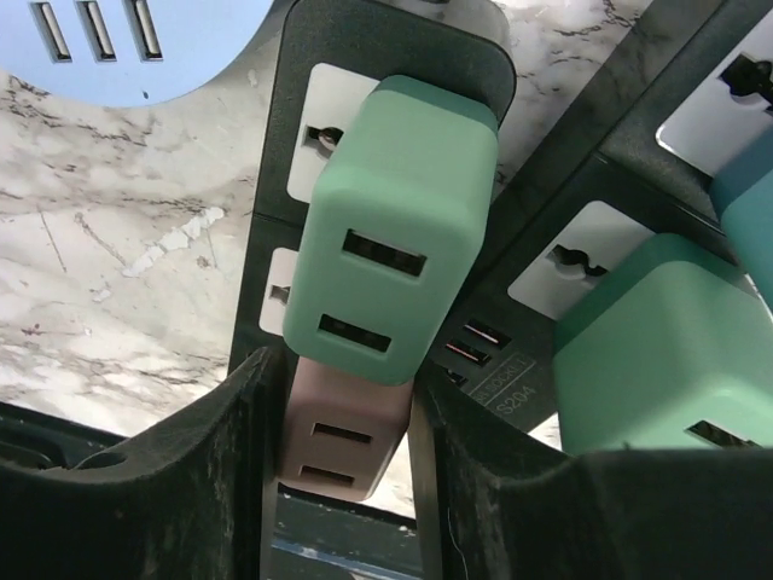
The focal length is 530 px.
Input: How much jaw opening does the plug seen at <393, 230> require in inches?
Output: About 1.1 inches across.
Input: which one is more distant the round blue socket or the plug seen at <393, 230>
Output: The more distant is the round blue socket.
Input: What size is the plug seen at <393, 230> along its longest edge in inches?
Output: It's 2.3 inches long.
Input: Please give distance of the round blue socket seen at <116, 53> from the plug seen at <393, 230>. (Unit: inches)
Output: About 3.3 inches.
